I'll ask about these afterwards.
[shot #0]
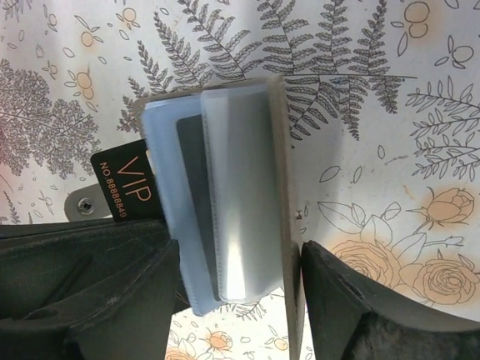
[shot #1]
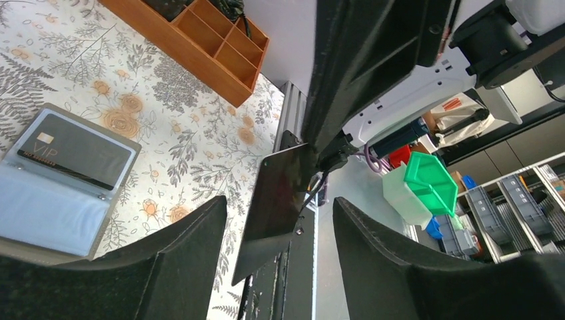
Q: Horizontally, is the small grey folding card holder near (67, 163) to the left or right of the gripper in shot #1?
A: left
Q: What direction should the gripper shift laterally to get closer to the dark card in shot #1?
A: left
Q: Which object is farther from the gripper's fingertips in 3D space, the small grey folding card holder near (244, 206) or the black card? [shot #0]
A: black card
